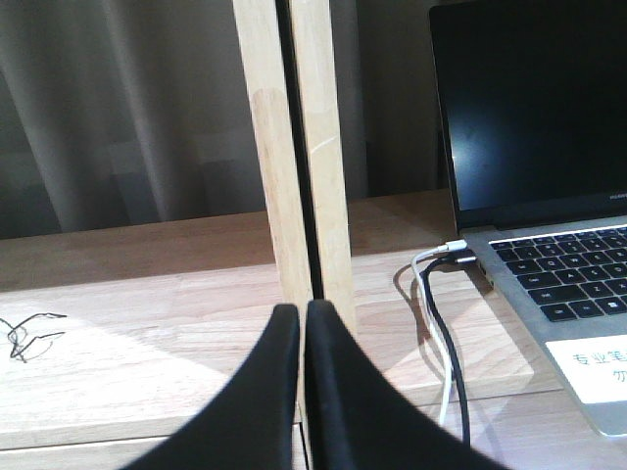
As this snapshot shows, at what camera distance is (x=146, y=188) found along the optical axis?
66.2cm

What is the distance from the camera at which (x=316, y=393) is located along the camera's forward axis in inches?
3.25

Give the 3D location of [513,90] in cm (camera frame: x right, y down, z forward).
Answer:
(20.0, -11.7, 45.9)

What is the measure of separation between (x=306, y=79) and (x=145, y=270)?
325 mm

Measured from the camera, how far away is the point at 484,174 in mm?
461

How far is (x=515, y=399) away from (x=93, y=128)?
55.3 centimetres

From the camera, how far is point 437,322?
13.74 inches

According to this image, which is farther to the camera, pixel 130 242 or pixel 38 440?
pixel 130 242

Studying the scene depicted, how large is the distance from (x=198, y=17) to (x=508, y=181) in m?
0.394

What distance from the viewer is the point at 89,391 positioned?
345 mm

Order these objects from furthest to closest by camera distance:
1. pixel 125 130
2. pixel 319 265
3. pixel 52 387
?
pixel 125 130, pixel 52 387, pixel 319 265

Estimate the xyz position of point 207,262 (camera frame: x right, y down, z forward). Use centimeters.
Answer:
(-9.5, 4.8, 48.9)

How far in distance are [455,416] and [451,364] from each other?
0.033m

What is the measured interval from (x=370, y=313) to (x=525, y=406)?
123 millimetres

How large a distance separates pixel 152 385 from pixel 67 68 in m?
0.422

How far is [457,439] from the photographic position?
0.065m

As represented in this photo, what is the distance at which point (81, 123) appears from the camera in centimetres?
61.4

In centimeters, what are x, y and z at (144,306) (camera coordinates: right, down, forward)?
(-13.8, 8.1, 43.0)

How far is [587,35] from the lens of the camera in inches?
17.85

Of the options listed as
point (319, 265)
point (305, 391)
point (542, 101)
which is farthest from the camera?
point (542, 101)

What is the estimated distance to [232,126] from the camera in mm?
636

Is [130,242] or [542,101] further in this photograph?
[130,242]

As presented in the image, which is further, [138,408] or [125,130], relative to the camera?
[125,130]
